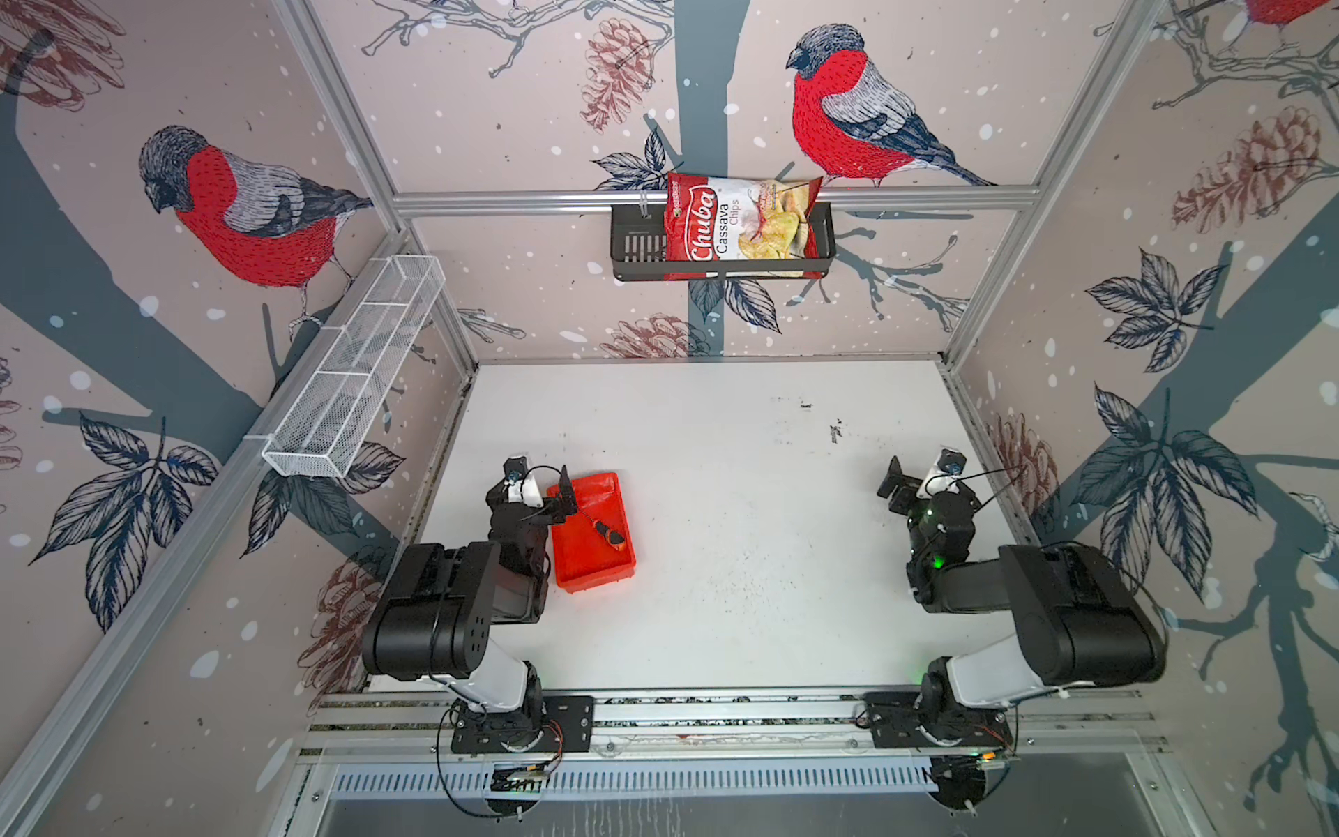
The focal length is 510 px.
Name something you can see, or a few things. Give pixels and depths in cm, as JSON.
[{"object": "orange black screwdriver", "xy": [615, 539], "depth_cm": 90.5}]
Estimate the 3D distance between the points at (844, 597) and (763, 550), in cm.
15.5
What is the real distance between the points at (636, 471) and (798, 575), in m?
0.367
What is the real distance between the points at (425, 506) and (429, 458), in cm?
11.7
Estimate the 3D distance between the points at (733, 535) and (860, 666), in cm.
29.0
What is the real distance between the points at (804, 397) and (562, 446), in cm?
55.1
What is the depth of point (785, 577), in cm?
89.5
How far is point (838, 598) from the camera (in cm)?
87.5
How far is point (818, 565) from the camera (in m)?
0.914
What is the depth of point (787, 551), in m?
0.928
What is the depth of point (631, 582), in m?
0.887
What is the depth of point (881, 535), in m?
0.964
